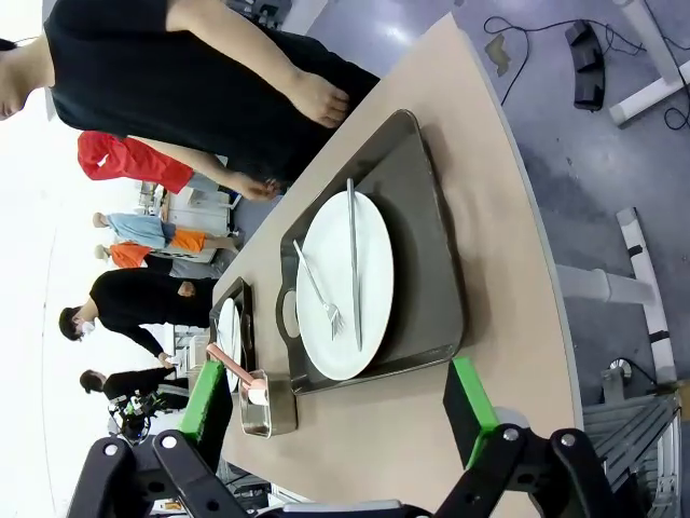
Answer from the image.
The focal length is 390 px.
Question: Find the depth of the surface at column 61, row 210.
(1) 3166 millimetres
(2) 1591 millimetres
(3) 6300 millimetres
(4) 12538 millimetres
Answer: 1

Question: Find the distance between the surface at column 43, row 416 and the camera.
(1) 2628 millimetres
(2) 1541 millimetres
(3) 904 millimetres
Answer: 1

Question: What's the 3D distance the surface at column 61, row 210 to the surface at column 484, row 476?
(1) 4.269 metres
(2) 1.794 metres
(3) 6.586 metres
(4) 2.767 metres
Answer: 1

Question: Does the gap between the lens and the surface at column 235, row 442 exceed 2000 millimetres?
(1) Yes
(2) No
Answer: 2

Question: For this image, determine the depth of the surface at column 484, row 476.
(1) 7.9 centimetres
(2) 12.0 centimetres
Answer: 1

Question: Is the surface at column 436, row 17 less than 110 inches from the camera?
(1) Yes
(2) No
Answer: 1

